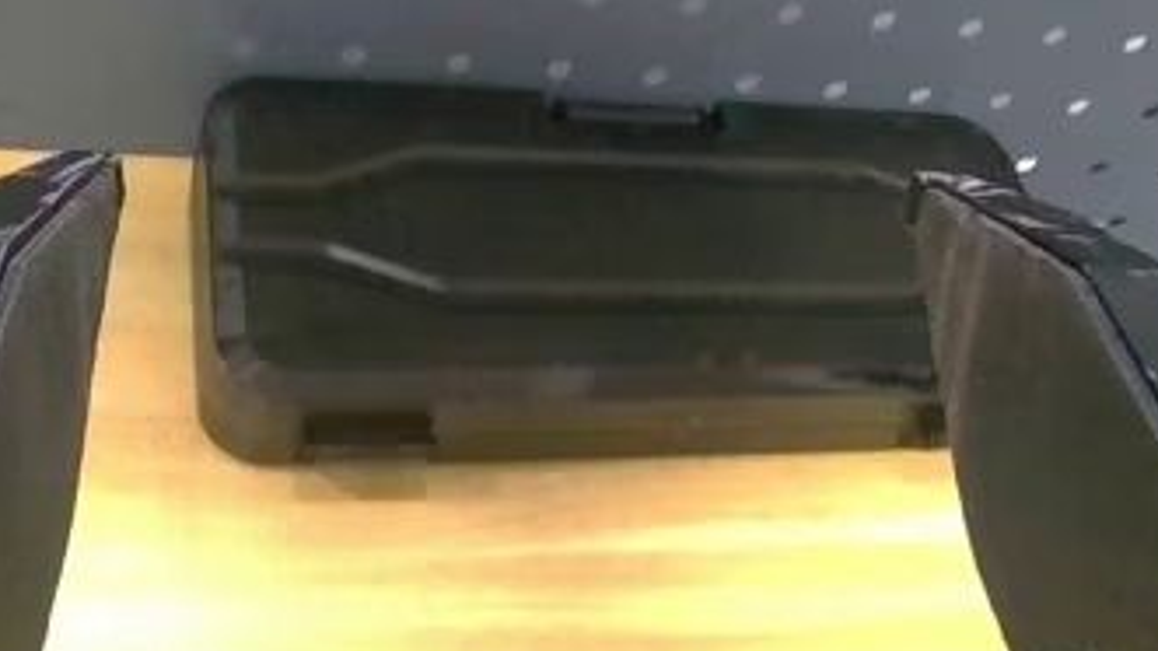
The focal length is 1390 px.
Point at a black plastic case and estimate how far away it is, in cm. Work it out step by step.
Position in the image: (582, 271)
Endpoints: (605, 103), (605, 453)
Size in pixels = 453 - 103 = 350 px
Real size ≈ 7.7 cm
Distance from the camera = focal length * real size / size in pixels = 1390 * 7.7 / 350 = 30.6 cm
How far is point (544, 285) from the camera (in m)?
0.28
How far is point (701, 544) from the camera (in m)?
0.29
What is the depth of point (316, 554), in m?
0.27
